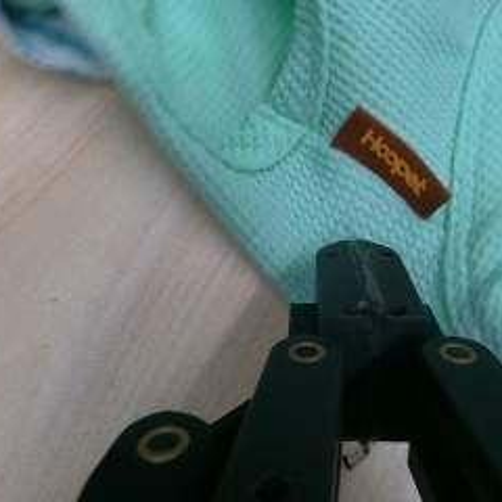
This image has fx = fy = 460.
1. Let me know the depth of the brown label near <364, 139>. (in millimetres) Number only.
99
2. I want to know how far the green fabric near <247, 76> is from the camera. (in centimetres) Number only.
10.3
